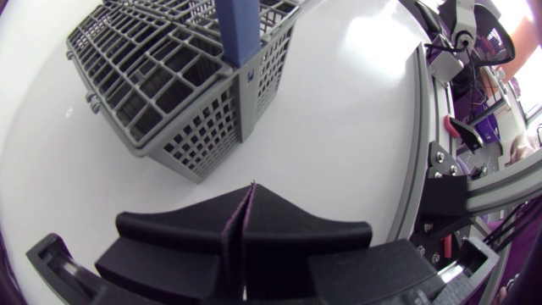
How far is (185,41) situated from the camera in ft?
0.32

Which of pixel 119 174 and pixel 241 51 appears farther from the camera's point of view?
pixel 119 174

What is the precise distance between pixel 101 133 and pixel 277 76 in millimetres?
243

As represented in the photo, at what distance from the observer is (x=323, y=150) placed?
0.682ft

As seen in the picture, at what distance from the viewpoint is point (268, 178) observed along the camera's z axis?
0.632 feet

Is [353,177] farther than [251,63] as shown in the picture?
Yes

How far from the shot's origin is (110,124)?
0.263ft

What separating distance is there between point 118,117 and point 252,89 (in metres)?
0.09

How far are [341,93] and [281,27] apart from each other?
0.16 m

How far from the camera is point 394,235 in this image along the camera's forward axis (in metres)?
0.16

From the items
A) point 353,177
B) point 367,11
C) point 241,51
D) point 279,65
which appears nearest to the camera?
point 241,51

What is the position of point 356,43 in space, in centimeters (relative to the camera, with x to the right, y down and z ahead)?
(16.7, -17.0, 28.6)

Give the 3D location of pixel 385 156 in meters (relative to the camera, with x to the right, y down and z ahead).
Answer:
(0.158, 0.023, 0.211)

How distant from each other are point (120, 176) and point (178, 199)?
8.3cm

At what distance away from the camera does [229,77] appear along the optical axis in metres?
0.10

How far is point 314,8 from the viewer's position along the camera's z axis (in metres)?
0.32

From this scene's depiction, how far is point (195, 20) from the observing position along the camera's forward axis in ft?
0.35
